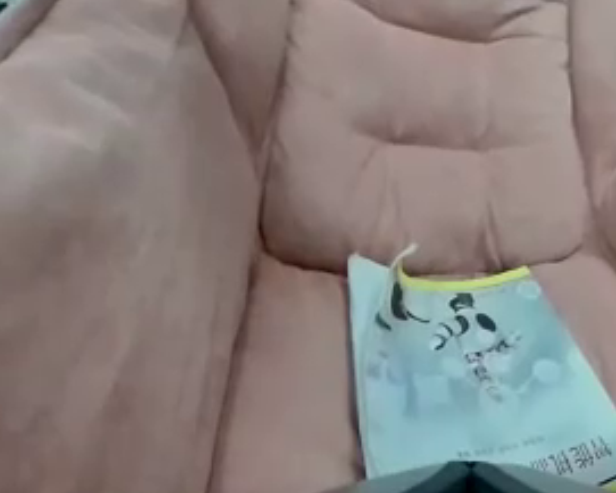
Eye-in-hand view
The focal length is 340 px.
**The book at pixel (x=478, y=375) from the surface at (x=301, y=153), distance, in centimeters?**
Close to 24.5 centimeters.

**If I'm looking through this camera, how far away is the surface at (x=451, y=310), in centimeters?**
Estimated at 27.2 centimeters.

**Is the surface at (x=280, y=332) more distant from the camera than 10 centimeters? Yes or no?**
yes

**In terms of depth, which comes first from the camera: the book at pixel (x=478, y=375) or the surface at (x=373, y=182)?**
The book at pixel (x=478, y=375), it seems.

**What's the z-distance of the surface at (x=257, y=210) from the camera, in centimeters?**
Approximately 29.7 centimeters.

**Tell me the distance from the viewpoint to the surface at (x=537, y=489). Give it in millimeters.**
It's about 62 millimeters away.

